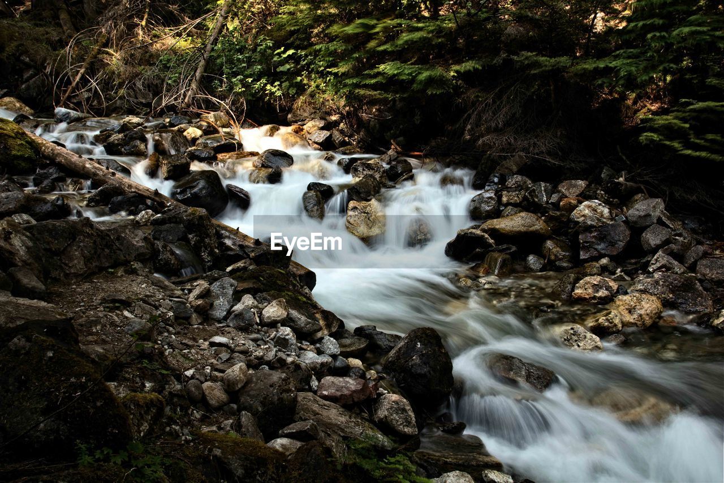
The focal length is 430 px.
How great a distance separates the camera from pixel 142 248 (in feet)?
15.0

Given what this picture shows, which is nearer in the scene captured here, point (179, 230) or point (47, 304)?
point (47, 304)

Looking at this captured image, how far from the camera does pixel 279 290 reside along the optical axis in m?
4.49

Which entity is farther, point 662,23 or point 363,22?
point 363,22

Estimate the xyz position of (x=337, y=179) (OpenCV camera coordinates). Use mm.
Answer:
(-575, -1454, 10000)

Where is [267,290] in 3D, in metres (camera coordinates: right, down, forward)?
(-0.97, 0.50, 4.40)

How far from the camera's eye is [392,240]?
841 cm

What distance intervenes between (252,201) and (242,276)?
439 centimetres

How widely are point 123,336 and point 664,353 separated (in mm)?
5485

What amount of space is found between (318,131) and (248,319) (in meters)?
8.94

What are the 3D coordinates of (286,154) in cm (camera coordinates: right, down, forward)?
(-182, -210, 1032)

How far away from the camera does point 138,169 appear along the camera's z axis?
29.1 feet

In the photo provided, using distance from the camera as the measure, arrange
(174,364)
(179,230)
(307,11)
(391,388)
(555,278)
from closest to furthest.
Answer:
1. (174,364)
2. (391,388)
3. (179,230)
4. (555,278)
5. (307,11)

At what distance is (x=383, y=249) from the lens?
825cm

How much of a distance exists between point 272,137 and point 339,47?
9.73 feet

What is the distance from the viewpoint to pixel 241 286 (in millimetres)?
4352

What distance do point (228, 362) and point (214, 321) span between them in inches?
30.9

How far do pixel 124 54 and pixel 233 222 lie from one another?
9.13m

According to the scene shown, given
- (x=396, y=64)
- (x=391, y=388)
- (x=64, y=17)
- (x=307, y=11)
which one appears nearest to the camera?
(x=391, y=388)

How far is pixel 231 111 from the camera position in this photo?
40.7 feet

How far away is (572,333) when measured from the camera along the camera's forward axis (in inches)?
203

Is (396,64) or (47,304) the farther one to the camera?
(396,64)

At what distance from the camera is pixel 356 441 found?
2.77 metres
